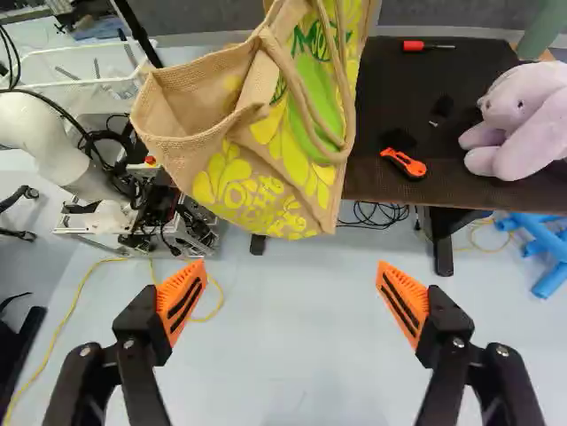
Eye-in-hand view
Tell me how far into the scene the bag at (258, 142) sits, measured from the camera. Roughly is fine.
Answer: 26 centimetres
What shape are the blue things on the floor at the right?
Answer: They are long and tube-like.
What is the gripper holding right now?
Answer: Nothing, it's empty.
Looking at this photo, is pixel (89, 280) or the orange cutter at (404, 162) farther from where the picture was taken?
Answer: Pixel (89, 280)
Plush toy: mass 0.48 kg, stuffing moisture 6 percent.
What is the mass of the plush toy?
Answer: The plush toy's mass is 0.48 kg.
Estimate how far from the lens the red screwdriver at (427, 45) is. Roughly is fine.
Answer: 65 centimetres
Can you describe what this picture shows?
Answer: An open gripper with orange fingertips faces a dark table holding a plush toy, some tools and a tan bag with a yellow and green print, with cables and equipment around it on a pale floor.
